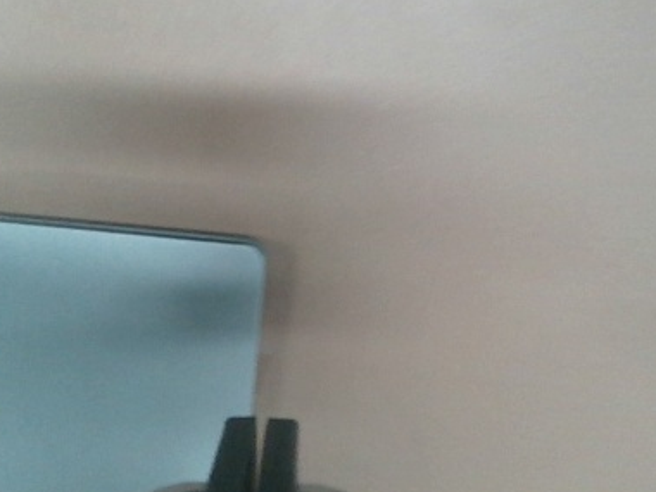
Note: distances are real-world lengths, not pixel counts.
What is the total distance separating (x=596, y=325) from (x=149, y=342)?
22.5cm

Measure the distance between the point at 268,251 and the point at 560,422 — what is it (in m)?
0.18

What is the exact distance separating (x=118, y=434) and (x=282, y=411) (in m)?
0.08

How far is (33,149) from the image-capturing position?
304 mm

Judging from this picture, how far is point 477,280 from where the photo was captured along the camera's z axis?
33.6cm

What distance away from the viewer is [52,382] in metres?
0.33

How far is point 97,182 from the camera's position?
310mm

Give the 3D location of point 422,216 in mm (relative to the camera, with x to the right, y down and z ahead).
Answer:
(45, -14, 324)

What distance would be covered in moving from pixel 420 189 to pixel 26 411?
0.23 metres

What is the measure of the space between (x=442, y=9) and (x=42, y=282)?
0.738ft

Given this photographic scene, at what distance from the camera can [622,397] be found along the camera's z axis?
0.36 meters

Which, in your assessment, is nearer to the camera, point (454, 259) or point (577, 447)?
point (454, 259)

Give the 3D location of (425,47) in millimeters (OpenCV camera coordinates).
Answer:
(44, -90, 301)

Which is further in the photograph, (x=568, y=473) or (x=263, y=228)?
(x=568, y=473)

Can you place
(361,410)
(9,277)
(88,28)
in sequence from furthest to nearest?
1. (361,410)
2. (9,277)
3. (88,28)

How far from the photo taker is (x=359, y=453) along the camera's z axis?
36.0 centimetres

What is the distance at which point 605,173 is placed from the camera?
0.32 meters

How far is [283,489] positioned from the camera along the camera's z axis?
128mm

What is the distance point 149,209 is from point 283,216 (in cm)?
6.4

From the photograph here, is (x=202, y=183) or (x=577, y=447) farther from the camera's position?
(x=577, y=447)

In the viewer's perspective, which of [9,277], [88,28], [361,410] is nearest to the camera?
[88,28]

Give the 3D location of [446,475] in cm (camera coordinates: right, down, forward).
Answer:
(6.3, 12.4, 36.7)

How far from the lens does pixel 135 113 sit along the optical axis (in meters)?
0.30
